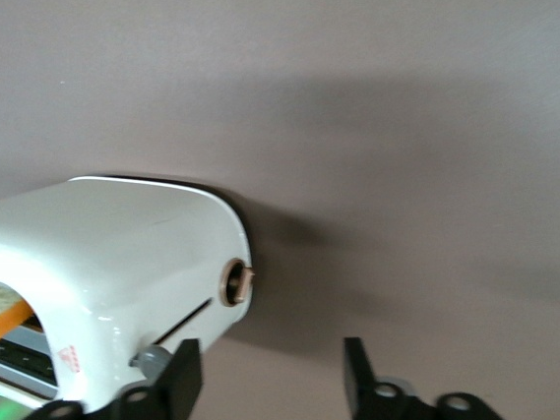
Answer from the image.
Looking at this photo, what's the depth of the surface at <173, 189>, in inches? Format: JSON

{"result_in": 13.2}

Give me the range from the camera to the surface at <112, 92>. In inches, please. Format: JSON

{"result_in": 14.3}

Which one's nearer, the surface at <125, 15> or the surface at <527, 190>? Format: JSON

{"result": "surface at <527, 190>"}

Let me know the depth of the surface at <373, 135>. In inches, please. Format: JSON

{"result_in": 10.7}

Can you tell how far the surface at <233, 130> is from the camera, in inches? Format: JSON

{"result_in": 12.6}

